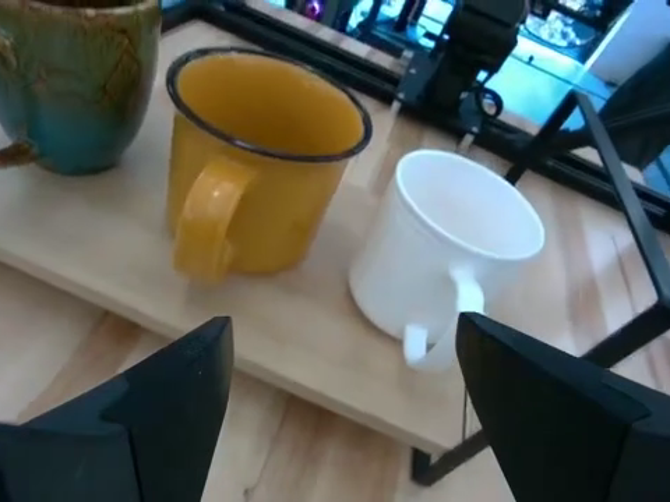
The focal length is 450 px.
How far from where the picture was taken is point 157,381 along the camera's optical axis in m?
0.069

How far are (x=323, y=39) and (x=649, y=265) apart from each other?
639 mm

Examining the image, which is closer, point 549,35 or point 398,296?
point 398,296

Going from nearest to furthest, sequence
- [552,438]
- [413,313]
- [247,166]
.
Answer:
1. [552,438]
2. [247,166]
3. [413,313]

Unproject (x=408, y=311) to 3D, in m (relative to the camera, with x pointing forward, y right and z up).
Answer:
(0.260, 0.041, -0.035)

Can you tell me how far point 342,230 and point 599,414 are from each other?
11.09 inches

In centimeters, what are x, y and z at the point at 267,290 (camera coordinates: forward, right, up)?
(27.5, -4.2, -2.4)

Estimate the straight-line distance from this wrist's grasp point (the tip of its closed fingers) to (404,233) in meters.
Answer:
0.139

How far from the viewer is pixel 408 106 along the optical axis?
628mm

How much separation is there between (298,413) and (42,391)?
143mm

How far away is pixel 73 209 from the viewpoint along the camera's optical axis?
264 mm

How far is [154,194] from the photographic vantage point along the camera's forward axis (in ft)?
0.981

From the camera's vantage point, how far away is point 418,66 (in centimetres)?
69.8

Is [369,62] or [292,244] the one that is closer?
[292,244]

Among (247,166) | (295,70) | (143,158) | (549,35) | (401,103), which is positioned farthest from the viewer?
(549,35)

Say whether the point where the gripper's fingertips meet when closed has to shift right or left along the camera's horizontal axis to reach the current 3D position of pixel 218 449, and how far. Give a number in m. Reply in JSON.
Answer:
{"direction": "left", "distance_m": 0.066}

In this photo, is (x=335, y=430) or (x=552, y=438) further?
(x=335, y=430)

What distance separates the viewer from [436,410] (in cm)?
25.6

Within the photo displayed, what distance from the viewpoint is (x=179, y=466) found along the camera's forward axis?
0.236ft

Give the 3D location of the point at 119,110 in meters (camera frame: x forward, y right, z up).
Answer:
(0.250, -0.123, 0.080)

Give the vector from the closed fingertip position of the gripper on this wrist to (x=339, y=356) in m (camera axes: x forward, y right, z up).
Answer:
(0.150, 0.000, -0.040)

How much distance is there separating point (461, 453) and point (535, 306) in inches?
9.18

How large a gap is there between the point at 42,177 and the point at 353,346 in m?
0.222

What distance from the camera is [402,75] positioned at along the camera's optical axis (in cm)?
67.3

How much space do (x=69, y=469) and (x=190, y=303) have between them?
21.2 cm

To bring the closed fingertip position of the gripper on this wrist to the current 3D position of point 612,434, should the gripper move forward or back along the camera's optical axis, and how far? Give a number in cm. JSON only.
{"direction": "back", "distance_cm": 4.8}

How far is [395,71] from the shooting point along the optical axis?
0.697m
